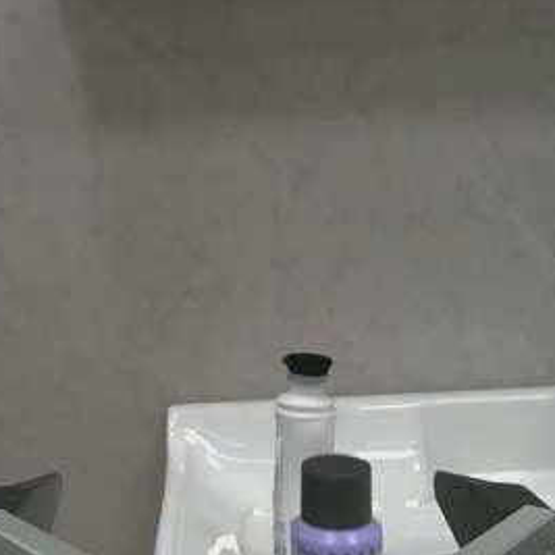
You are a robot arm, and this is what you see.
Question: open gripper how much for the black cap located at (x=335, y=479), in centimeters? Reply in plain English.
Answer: The black cap located at (x=335, y=479) measures 3.2 centimetres across.

